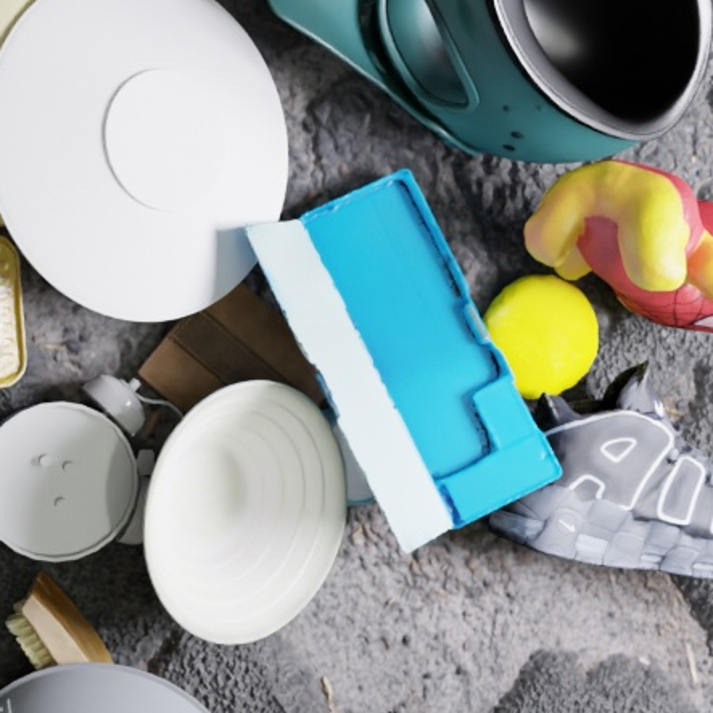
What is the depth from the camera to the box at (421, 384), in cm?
101.7
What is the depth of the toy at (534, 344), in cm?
109.4
